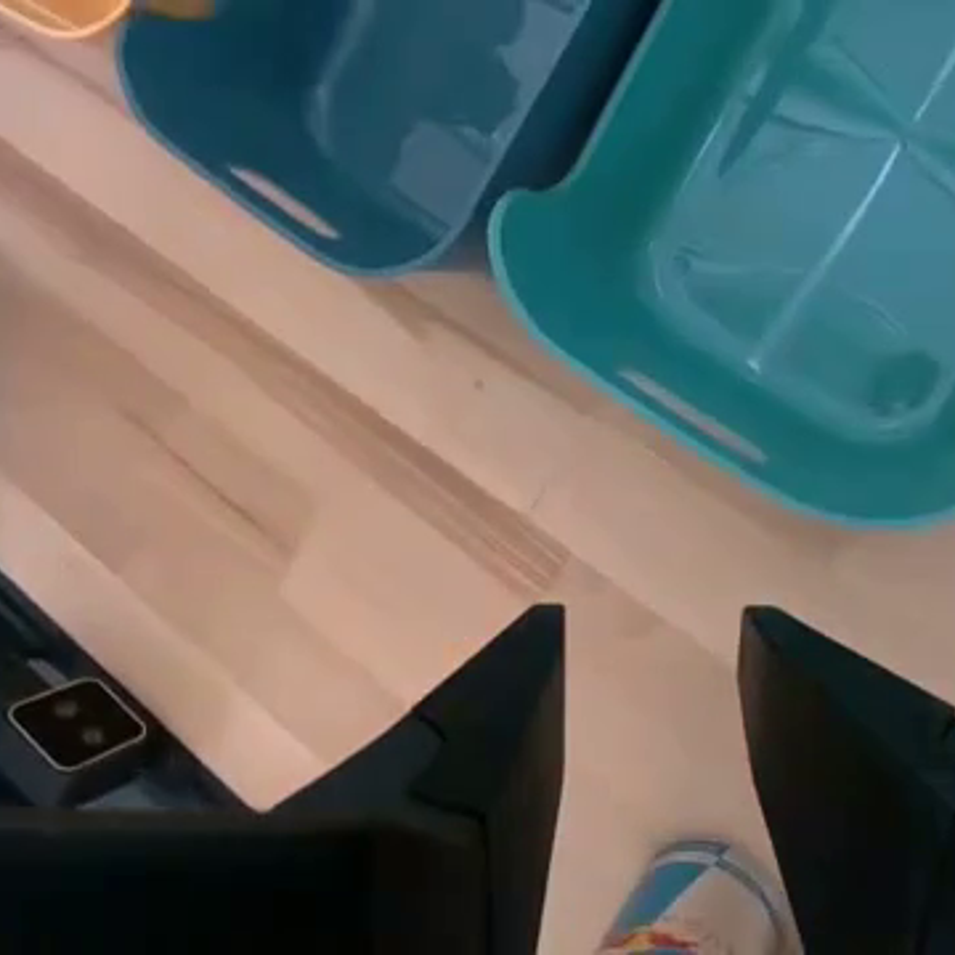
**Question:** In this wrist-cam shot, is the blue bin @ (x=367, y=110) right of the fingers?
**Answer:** Nope.

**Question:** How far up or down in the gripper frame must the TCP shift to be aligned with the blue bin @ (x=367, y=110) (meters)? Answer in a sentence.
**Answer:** Seen from the wrist camera, the blue bin @ (x=367, y=110) sits off the gripper axis vertically, at 0.075 m up.

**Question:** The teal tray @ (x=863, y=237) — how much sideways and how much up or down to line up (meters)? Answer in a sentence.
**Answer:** The gripper is lined up with the teal tray once it moves 0.079 m right and 0.034 m up.

